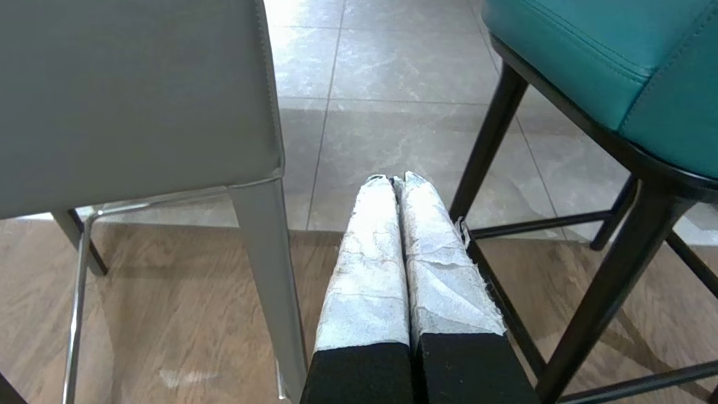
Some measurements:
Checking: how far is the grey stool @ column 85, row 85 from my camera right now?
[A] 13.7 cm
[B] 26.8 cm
B
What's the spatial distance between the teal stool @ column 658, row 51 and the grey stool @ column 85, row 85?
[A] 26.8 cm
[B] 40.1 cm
B
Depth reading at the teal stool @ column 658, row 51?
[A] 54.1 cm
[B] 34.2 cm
B
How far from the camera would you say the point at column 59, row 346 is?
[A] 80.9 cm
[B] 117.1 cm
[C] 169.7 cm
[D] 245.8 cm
A
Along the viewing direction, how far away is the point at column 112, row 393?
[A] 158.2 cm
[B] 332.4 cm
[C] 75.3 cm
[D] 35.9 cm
C
